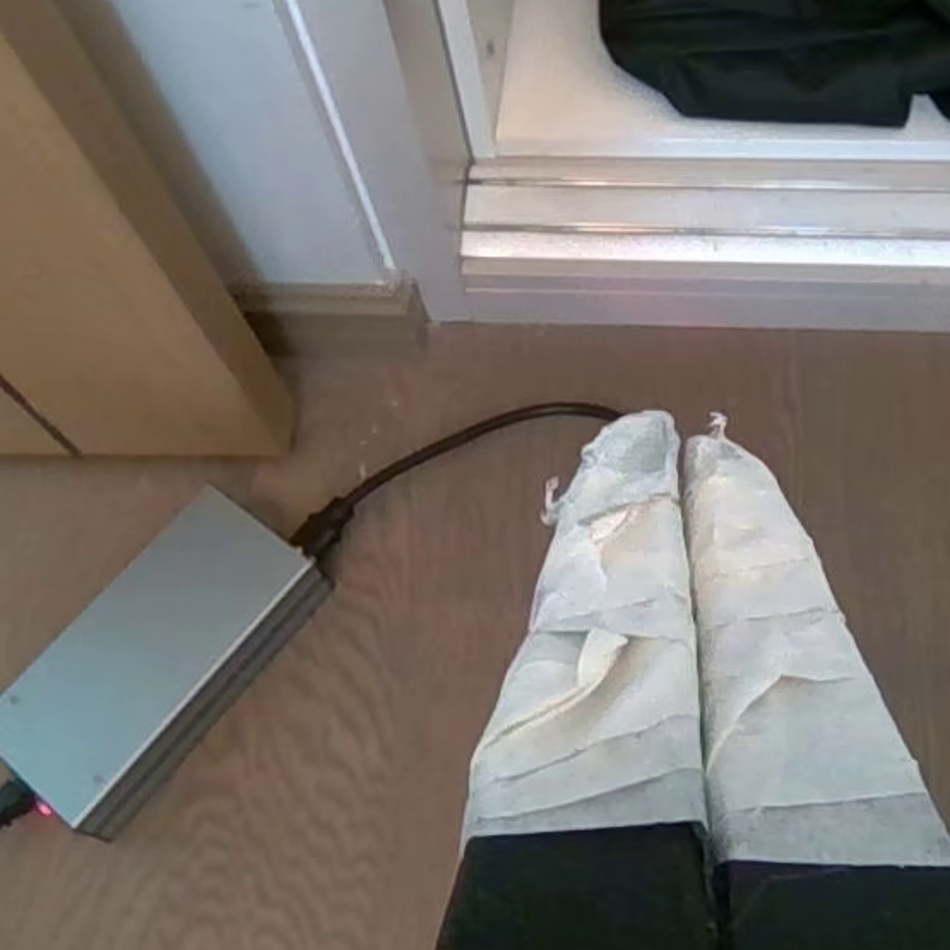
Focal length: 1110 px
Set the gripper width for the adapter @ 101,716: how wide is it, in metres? 0.114 metres
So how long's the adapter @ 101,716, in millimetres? 216 millimetres
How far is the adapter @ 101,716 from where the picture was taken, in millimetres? 702 millimetres
